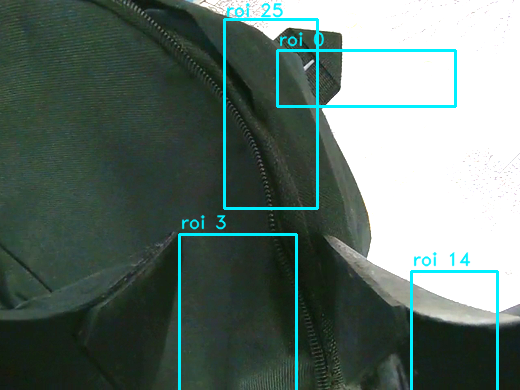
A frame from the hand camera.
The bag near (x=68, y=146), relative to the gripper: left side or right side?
left
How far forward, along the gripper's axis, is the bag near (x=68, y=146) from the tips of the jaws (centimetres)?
4.4
